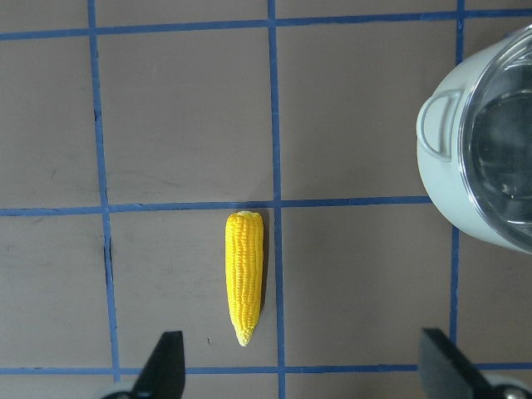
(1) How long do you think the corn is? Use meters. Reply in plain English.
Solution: It's about 0.182 m long.
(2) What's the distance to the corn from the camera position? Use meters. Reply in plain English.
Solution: About 0.494 m.
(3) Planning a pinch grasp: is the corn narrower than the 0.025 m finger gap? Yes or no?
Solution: no
